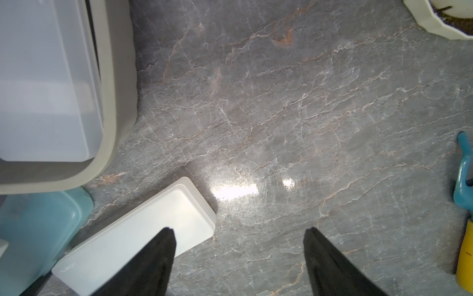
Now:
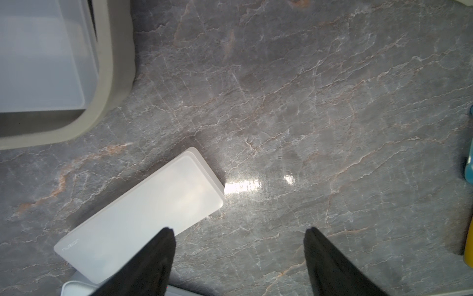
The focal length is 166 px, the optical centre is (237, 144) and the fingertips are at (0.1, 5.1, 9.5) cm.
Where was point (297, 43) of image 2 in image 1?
[282, 78]
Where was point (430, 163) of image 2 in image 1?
[419, 188]
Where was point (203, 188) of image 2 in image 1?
[193, 217]
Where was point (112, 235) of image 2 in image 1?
[107, 260]
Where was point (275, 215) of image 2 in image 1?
[265, 238]
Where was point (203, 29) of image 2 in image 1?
[190, 68]
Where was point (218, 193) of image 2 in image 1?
[209, 222]
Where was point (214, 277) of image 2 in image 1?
[208, 295]
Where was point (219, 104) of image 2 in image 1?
[208, 136]
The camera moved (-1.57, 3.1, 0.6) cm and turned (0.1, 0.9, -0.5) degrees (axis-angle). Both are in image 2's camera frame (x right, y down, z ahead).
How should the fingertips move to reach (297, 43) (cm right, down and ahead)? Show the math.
Same point in image 1: (282, 78)
Lens distortion: small
With the camera's turn undone = (282, 78) rotated by (-0.1, -0.9, 0.5) degrees = (280, 79)
Shift in y = 79 - 43 = 36 px
Pixels from centre = 79 - 144 = -65 px
Depth = (focal length * move down - pixels from centre * move ahead) / shift = (166 * 3.1 - (-65) * 0.6) / 36 = (514.6 - (-39)) / 36 = 553.6 / 36 = 15.4 cm
Right of the camera ~ 5.6 cm
Down from the camera ~ -8.7 cm
From the fingertips = (right, down, depth) - fingertips = (5.6, -8.7, 15.4) - (0.1, 5.1, 9.5) = (5.5, -13.8, 5.9) cm
Would closing now pinch that exact spot? no
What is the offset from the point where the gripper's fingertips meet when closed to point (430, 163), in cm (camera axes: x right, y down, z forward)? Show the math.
Same point in image 1: (419, 188)
Lens distortion: small, but non-square pixels can throw off triangulation
Estimated depth ~ 20.5 cm
Right of the camera ~ 24.0 cm
Down from the camera ~ 2.3 cm
From the fingertips = (right, down, depth) - fingertips = (24.0, 2.3, 20.5) - (0.1, 5.1, 9.5) = (23.9, -2.8, 11.0) cm
Would closing now pinch that exact spot? no
